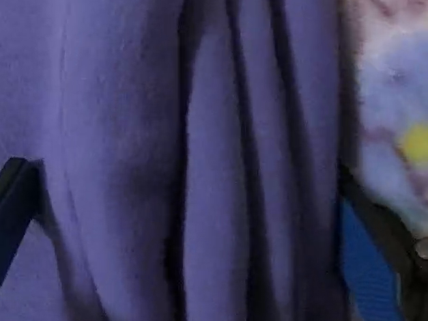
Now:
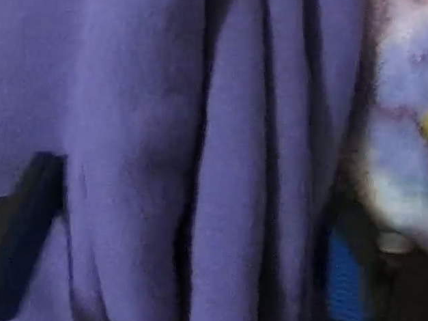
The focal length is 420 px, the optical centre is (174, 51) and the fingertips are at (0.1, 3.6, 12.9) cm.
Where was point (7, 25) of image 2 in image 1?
out of view
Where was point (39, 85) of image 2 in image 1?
[22, 107]
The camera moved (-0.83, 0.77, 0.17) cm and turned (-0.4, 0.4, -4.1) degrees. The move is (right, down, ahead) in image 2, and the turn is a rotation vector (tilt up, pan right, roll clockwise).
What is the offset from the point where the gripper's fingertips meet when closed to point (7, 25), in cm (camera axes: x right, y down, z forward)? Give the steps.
In image 1: out of view, so can't triangulate
Estimated depth ≈ 12.0 cm
Right of the camera ≈ -5.1 cm
Down from the camera ≈ -0.8 cm
From the fingertips = (right, down, depth) - fingertips = (-5.1, -0.8, 12.0) - (0.1, 3.6, 12.9) = (-5.2, -4.4, -0.9) cm
Between the fingers? no
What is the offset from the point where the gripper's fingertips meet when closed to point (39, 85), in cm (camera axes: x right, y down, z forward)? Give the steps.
In image 1: (22, 107)
Lens distortion: too large to triangulate
Estimated depth ≈ 11.3 cm
Right of the camera ≈ -3.8 cm
Down from the camera ≈ 1.0 cm
From the fingertips = (right, down, depth) - fingertips = (-3.8, 1.0, 11.3) - (0.1, 3.6, 12.9) = (-3.9, -2.6, -1.6) cm
Between the fingers? no
